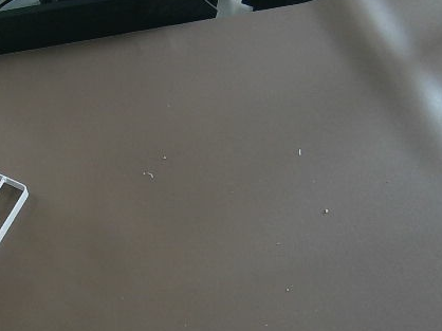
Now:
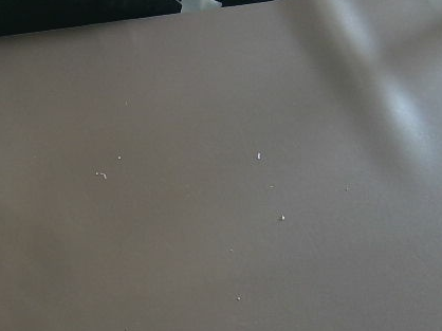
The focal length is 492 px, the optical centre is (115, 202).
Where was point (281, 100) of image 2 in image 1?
[319, 98]
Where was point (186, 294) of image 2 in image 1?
[236, 286]
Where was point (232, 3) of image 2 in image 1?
[264, 7]
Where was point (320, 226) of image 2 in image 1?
[364, 218]
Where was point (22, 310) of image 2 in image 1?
[80, 304]
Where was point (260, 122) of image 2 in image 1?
[299, 119]
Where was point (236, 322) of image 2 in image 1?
[286, 312]
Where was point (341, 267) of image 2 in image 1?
[386, 257]
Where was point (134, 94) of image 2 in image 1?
[176, 97]
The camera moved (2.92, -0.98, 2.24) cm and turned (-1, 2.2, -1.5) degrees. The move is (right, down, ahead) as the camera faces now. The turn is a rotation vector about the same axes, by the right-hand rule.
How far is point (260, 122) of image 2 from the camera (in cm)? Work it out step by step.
Same point in image 1: (299, 119)
Lens distortion: small
Without the rotation = (299, 119) rotated by (1, -2.2, 1.5) degrees = (280, 116)
Disparity in x = 280 - 260 = 20 px
Pixels from centre = 280 - 115 = 165 px
Depth = (focal length * move right - pixels from centre * move ahead) / disparity = (492 * 2.92 - 165 * 2.24) / 20 = (1436.64 - 369.6) / 20 = 1067.04 / 20 = 53.4 cm
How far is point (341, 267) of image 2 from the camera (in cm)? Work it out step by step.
Same point in image 1: (386, 257)
Lens distortion: small
Without the rotation = (386, 257) rotated by (1, -2.2, 1.5) degrees = (360, 254)
Disparity in x = 360 - 341 = 19 px
Pixels from centre = 360 - 115 = 245 px
Depth = (focal length * move right - pixels from centre * move ahead) / disparity = (492 * 2.92 - 245 * 2.24) / 19 = (1436.64 - 548.8) / 19 = 887.84 / 19 = 46.7 cm
